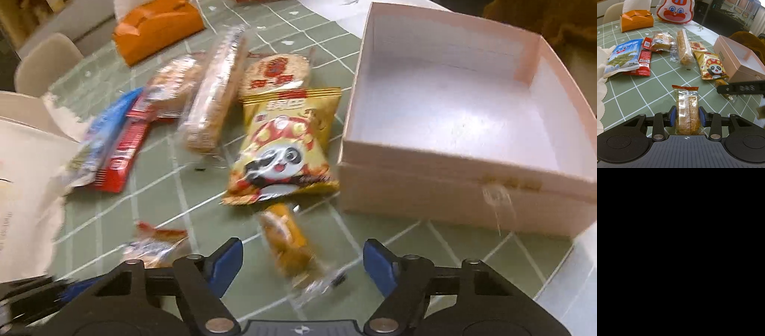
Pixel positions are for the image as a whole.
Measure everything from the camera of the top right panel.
<question>Checking: how far is the rabbit-face bag @ (675, 11) from the small biscuit pack @ (662, 41), in millimetres? Answer in a sentence.</question>
<answer>The rabbit-face bag @ (675, 11) and the small biscuit pack @ (662, 41) sit about 312 millimeters from each other.</answer>
<question>What is the distance between the spot at (737, 119) and the red pack @ (643, 60), measured point to point, in millimetres? Answer in a sentence.</question>
<answer>The distance separating the spot at (737, 119) and the red pack @ (643, 60) is roughly 218 millimeters.</answer>
<question>Which lies at the greater depth: the red pack @ (643, 60) or the green checked tablecloth @ (641, 90)? Answer in a sentence.</question>
<answer>Of the red pack @ (643, 60) and the green checked tablecloth @ (641, 90), the camera is farther from the red pack.</answer>
<question>Need depth of the small biscuit pack @ (662, 41) from the camera. [millimetres] Answer in a sentence.</question>
<answer>In this image, the depth of the small biscuit pack @ (662, 41) is roughly 242 millimeters.</answer>
<question>Report the depth value at the spot at (701, 153). [millimetres] Answer in a sentence.</question>
<answer>From the viewpoint of this photo, the spot at (701, 153) is 43 millimeters away.</answer>
<question>Which is farther away in this picture, the blue seaweed bag @ (623, 56) or the orange tissue box @ (636, 20)? Answer in a sentence.</question>
<answer>Of the blue seaweed bag @ (623, 56) and the orange tissue box @ (636, 20), the one sitting further away is the orange tissue box.</answer>
<question>Give the 3D distance separating the spot at (706, 11) and the spot at (654, 93). [millimetres] Answer in a sentence.</question>
<answer>A straight line from the spot at (706, 11) to the spot at (654, 93) would be 2405 millimeters long.</answer>
